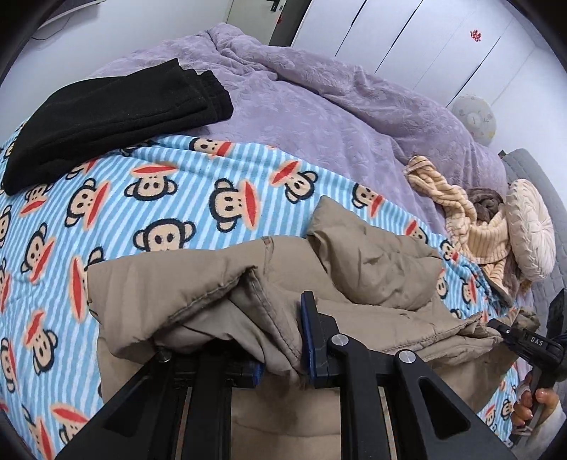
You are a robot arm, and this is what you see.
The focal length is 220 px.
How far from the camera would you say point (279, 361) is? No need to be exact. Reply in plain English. Roughly 7 cm from the viewpoint.
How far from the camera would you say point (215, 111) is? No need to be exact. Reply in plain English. Roughly 32 cm from the viewpoint.
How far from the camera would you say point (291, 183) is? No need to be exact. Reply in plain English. Roughly 34 cm from the viewpoint.
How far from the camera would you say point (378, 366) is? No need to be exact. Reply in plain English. Roughly 7 cm from the viewpoint.
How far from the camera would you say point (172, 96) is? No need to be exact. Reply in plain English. Roughly 29 cm from the viewpoint.
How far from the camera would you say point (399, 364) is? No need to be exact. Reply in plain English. Roughly 6 cm from the viewpoint.
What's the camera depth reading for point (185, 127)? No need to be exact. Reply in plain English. It's roughly 30 cm from the lens.
